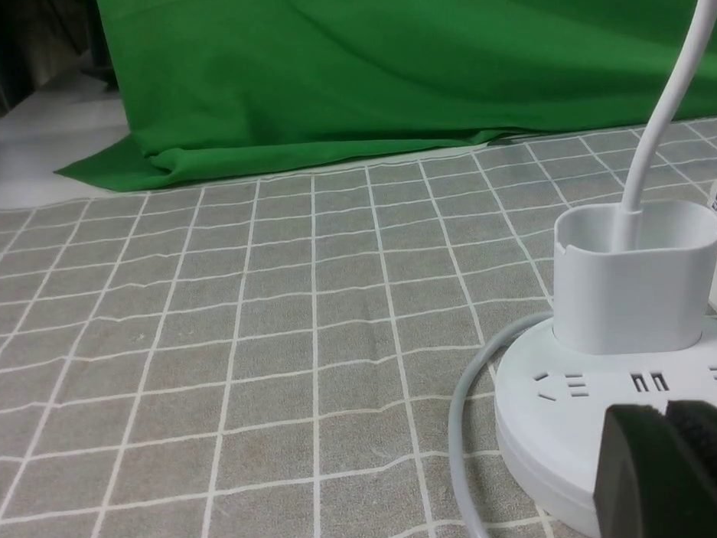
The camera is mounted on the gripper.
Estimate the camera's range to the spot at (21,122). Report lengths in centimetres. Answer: About 85 centimetres.
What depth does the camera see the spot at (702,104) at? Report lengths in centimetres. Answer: Roughly 60 centimetres.
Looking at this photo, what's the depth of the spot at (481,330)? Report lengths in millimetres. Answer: 389 millimetres.
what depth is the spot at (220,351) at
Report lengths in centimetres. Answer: The depth is 41 centimetres.
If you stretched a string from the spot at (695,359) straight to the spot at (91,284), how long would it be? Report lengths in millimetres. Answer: Roughly 387 millimetres in a straight line.
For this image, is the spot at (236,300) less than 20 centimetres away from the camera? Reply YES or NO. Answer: NO
